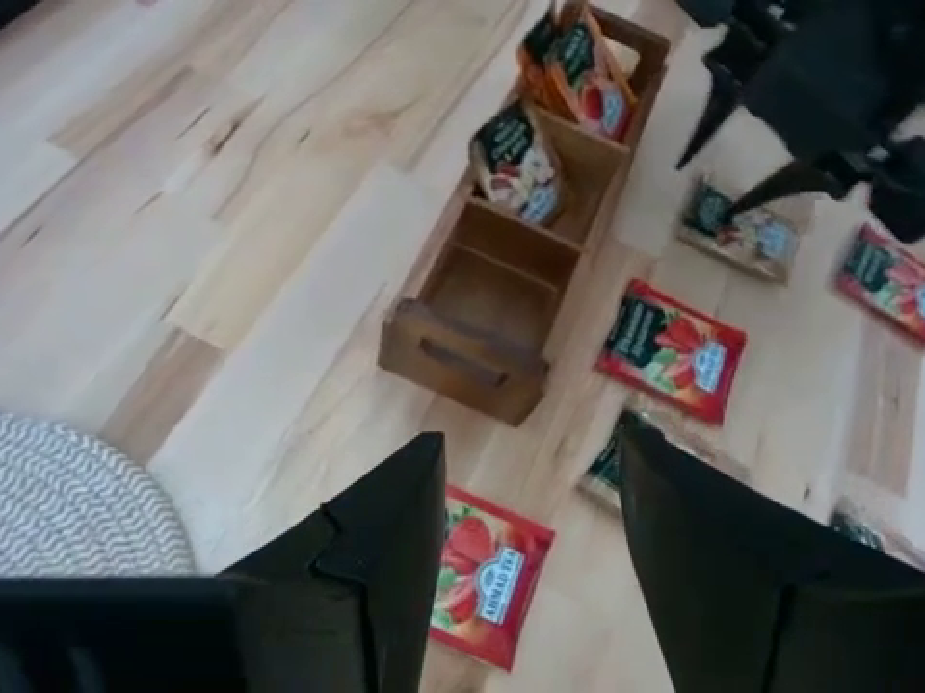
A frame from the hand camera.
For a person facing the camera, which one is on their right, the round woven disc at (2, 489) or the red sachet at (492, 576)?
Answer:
the round woven disc
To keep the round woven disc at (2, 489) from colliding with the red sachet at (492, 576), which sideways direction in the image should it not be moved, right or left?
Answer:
right
